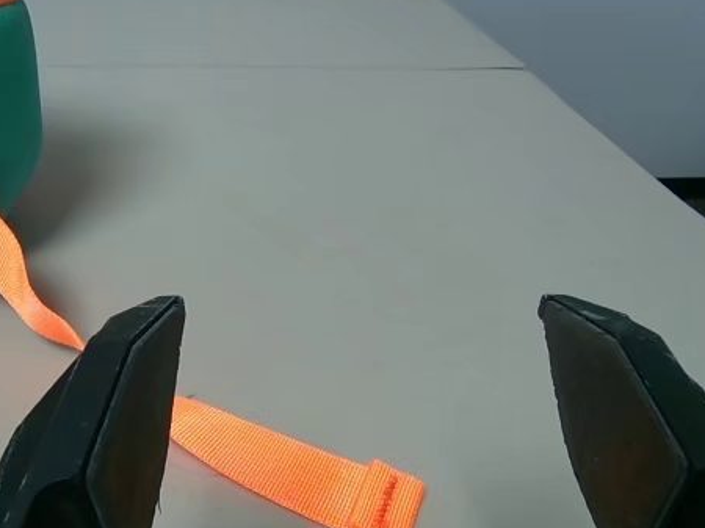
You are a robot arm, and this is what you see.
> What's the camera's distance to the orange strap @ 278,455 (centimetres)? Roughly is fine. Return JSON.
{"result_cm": 19}
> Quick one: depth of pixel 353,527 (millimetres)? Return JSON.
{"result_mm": 178}
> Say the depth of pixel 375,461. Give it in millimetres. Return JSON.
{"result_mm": 196}
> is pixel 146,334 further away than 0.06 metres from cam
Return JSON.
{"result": true}
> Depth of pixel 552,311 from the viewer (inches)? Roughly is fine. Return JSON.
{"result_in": 5}
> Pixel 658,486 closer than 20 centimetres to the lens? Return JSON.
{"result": true}
